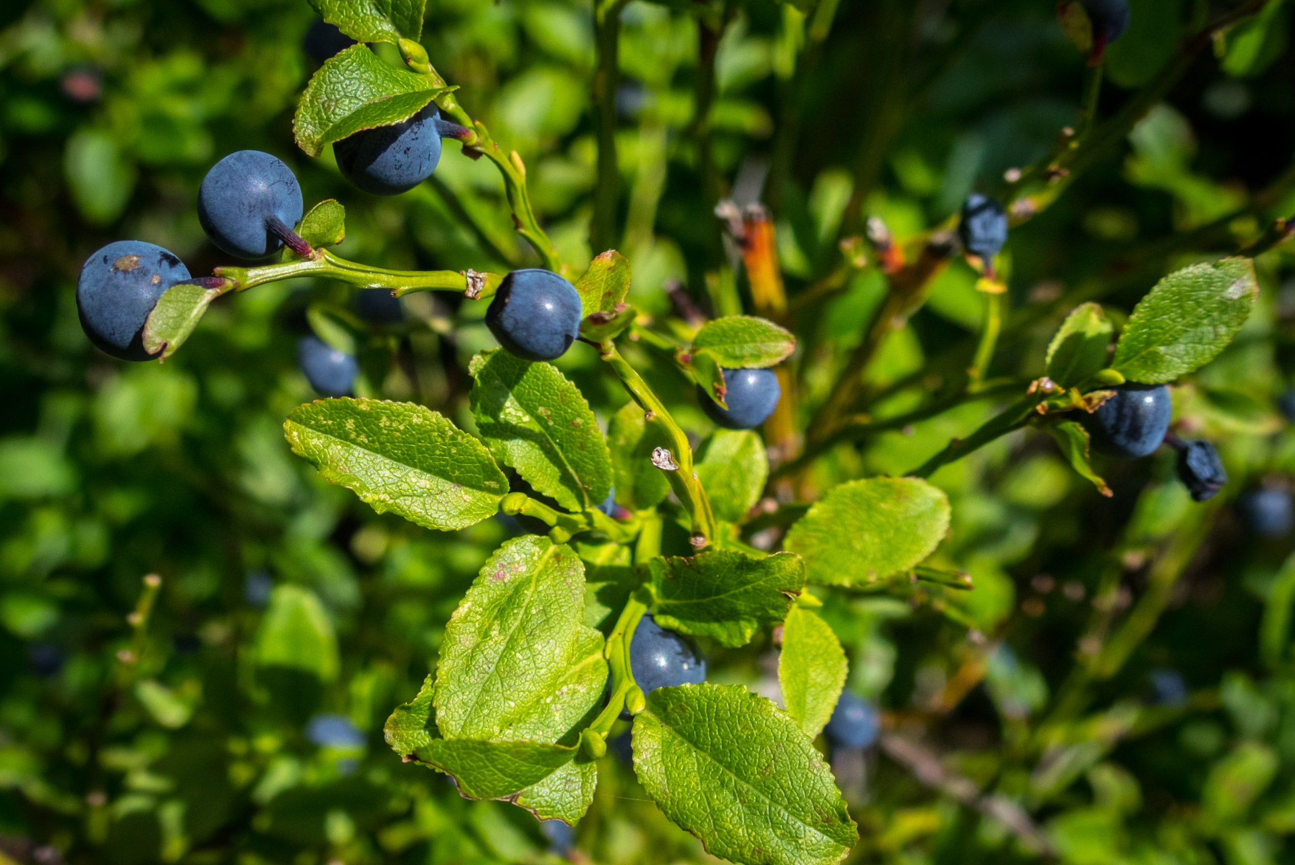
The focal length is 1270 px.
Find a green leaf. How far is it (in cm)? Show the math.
Location: (400, 459)
Edge pixels: (289, 415), (501, 498)
Apparent size = sqrt((501 - 289)^2 + (498 - 415)^2) = 228 px
Real size ≈ 1.6 cm
Distance from the camera = focal length * real size / apparent size = 1270 * 1.6 / 228 = 8.9 cm
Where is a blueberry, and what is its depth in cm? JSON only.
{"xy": [125, 293], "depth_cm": 8.7}
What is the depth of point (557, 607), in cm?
9.1
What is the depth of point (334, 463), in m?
0.091
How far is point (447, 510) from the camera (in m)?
0.093
